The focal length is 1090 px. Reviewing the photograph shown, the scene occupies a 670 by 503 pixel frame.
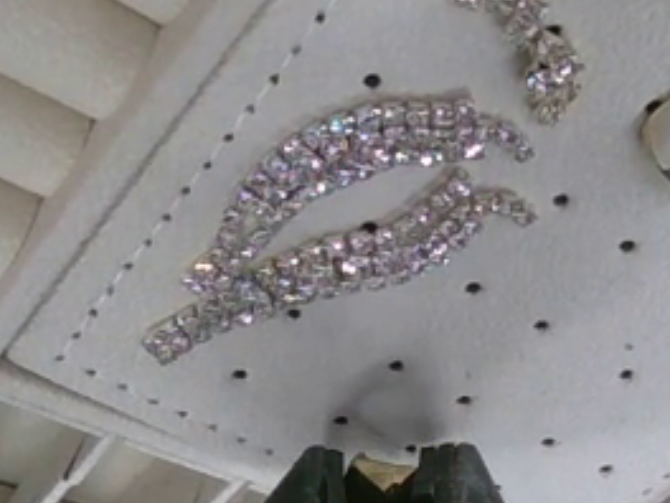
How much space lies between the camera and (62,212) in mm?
126

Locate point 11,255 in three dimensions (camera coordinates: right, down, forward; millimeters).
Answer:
(-38, 1, 136)

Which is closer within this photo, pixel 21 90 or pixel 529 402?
pixel 21 90

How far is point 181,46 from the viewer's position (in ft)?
0.373

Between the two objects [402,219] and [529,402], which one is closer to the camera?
[402,219]

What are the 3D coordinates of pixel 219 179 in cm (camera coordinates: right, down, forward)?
(-1.3, -0.8, 12.7)

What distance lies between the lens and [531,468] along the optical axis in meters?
0.161

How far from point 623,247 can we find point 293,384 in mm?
47

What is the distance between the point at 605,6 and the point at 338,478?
6.1 centimetres

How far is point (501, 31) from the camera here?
0.115m

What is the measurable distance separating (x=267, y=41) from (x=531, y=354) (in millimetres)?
57

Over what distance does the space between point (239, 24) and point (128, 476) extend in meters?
0.120

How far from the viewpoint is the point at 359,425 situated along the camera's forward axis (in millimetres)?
153

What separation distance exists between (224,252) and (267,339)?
0.015 meters

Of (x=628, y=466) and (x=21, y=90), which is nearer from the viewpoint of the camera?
(x=21, y=90)

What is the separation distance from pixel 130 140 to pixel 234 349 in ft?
0.113

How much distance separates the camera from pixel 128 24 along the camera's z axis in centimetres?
12.1

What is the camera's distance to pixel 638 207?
0.131 meters

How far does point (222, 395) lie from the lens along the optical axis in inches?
5.79

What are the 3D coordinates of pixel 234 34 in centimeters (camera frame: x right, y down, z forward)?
(-1.0, -2.2, 11.2)

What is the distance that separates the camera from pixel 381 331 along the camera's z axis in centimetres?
14.2
